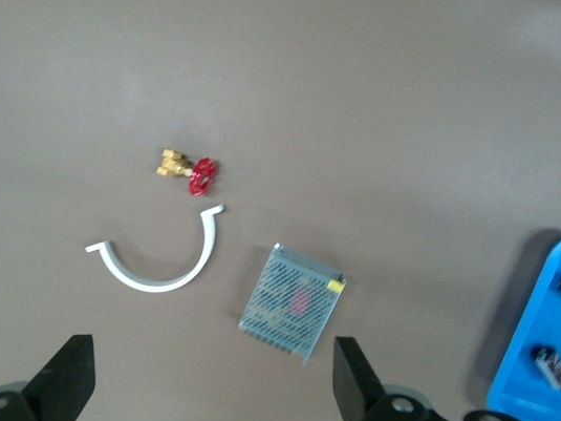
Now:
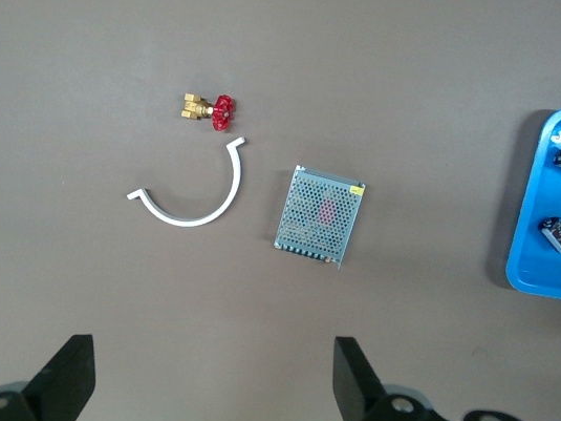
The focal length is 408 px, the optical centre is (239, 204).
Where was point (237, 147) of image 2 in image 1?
[214, 215]
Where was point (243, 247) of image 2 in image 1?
[205, 321]
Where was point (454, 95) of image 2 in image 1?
[459, 195]
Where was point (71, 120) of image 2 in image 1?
[39, 154]
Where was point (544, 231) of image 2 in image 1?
[538, 362]
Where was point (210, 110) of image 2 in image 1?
[188, 172]
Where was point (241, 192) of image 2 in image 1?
[211, 263]
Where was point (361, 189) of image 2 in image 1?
[341, 285]
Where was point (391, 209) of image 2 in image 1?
[372, 307]
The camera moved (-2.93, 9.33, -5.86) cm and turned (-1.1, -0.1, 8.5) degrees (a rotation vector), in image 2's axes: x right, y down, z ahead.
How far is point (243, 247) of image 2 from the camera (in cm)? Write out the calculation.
Match in image 1: (205, 321)
Lens distortion: small
With the camera's turn undone = (205, 321) rotated by (1.1, 0.1, -8.5) degrees = (223, 316)
Shift in y = 316 - 247 = 69 px
Pixels from centre = 316 - 204 = 112 px
Depth = (focal length * move down - pixels from centre * move ahead) / shift = (408 * 9.33 - 112 * (-5.86)) / 69 = (3806.64 - (-656.32)) / 69 = 4462.96 / 69 = 64.7 cm
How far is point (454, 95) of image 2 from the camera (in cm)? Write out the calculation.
Match in image 1: (459, 195)
Lens distortion: small
With the camera's turn undone = (459, 195) rotated by (1.1, 0.1, -8.5) degrees = (456, 155)
Shift in y = 155 - 95 = 60 px
Pixels from centre = 155 - 204 = -49 px
Depth = (focal length * move down - pixels from centre * move ahead) / shift = (408 * 9.33 - (-49) * (-5.86)) / 60 = (3806.64 - 287.14) / 60 = 3519.5 / 60 = 58.7 cm
